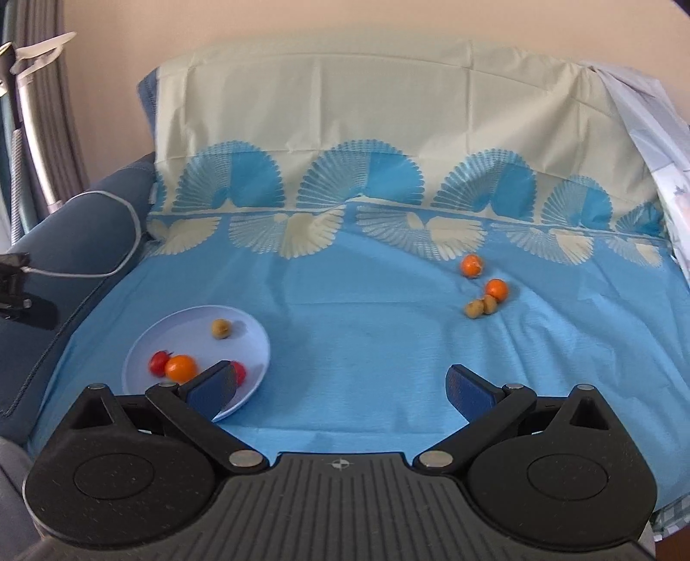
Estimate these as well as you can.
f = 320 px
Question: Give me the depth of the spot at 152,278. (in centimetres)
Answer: ~51.3 centimetres.

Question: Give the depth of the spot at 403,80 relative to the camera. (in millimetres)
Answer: ~547 millimetres.

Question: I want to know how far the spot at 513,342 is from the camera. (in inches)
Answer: ~15.1 inches.

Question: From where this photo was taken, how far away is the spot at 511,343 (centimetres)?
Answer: ~38.4 centimetres.

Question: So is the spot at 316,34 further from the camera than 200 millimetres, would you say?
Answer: Yes.

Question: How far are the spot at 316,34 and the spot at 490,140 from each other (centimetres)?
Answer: ~42.0 centimetres.

